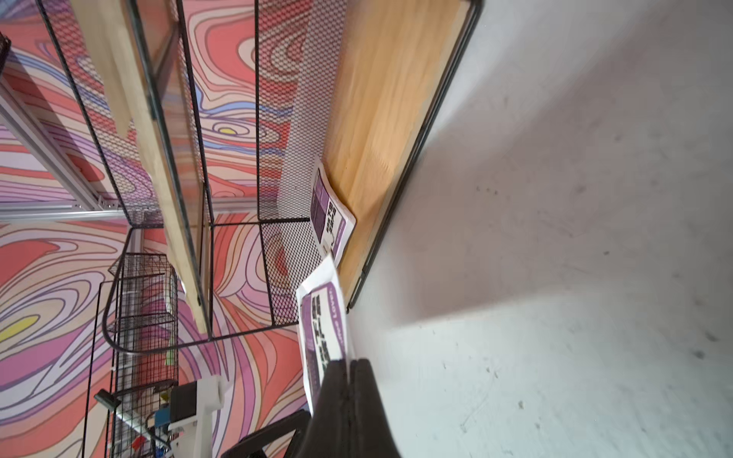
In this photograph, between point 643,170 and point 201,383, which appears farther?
point 201,383

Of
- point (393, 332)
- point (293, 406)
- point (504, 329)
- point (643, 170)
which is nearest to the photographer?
point (643, 170)

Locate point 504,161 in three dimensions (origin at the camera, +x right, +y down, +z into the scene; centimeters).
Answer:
(7.9, -3.3, 13.5)

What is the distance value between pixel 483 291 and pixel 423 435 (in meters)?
0.141

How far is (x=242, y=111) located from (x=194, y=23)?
159mm

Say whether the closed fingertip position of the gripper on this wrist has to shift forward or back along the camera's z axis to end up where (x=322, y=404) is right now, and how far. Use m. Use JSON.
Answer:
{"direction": "back", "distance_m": 0.024}

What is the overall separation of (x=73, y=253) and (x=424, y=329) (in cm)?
85.7

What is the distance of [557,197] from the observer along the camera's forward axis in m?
0.115

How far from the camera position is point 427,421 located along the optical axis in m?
0.206

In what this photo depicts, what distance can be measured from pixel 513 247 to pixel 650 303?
0.051 m

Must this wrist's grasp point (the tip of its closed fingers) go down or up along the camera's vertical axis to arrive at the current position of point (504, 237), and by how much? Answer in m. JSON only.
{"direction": "up", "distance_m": 0.046}

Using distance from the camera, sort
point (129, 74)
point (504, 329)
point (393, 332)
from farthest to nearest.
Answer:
point (393, 332), point (504, 329), point (129, 74)

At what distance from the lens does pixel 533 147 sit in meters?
0.122

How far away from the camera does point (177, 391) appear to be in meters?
0.271

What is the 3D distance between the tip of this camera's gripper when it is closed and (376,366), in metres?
0.204

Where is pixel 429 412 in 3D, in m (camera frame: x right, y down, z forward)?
(0.058, 0.135, 0.203)

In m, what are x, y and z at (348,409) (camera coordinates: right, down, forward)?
(-0.002, 0.050, 0.077)

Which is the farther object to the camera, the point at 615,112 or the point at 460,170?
the point at 460,170

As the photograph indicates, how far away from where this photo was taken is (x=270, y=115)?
0.564m

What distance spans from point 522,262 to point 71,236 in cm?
94.3

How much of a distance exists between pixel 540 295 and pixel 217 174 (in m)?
0.755

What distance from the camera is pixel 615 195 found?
0.098 meters

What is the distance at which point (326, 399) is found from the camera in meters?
0.073

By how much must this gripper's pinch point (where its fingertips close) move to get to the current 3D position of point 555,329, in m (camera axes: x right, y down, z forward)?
(0.091, -0.007, 0.023)

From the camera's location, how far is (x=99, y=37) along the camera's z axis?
0.108 metres

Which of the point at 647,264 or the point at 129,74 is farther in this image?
the point at 129,74

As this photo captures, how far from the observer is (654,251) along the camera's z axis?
89mm
